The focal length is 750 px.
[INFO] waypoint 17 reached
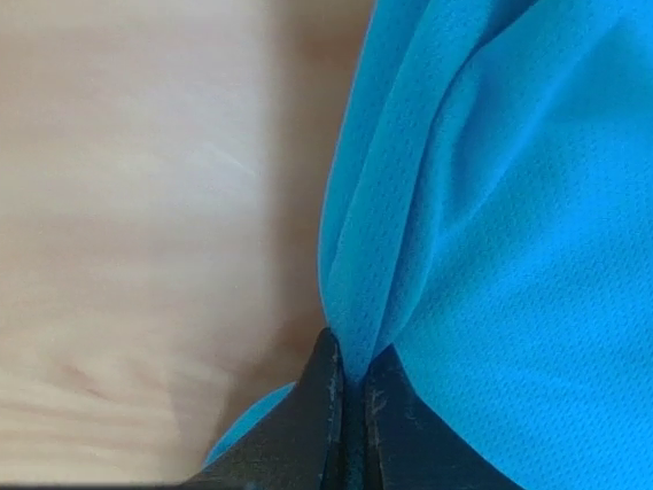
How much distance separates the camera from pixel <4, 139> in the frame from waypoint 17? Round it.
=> 15 cm.
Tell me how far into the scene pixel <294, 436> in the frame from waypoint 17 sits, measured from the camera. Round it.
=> 9 cm.
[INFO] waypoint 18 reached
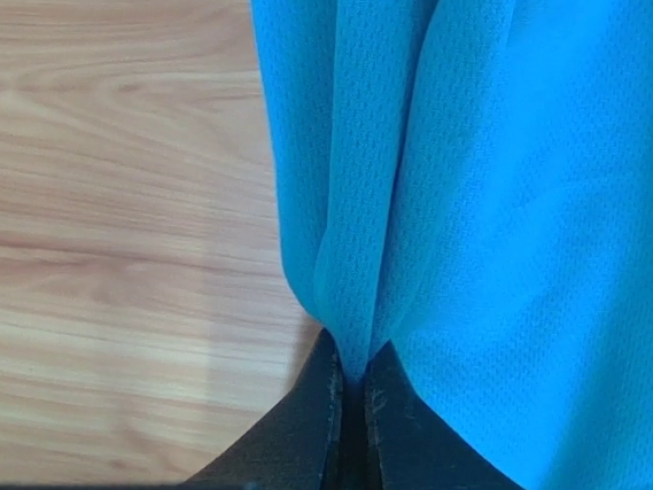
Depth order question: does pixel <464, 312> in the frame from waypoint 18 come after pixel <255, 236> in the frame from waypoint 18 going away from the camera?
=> No.
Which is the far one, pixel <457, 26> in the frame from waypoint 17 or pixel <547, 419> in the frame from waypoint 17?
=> Pixel <547, 419> in the frame from waypoint 17.
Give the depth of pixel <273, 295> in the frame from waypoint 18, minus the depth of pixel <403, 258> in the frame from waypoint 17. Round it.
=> 7 cm.
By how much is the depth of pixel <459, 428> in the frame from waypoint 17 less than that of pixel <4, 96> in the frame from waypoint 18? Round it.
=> 4 cm.
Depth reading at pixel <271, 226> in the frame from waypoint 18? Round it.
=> 20 cm.
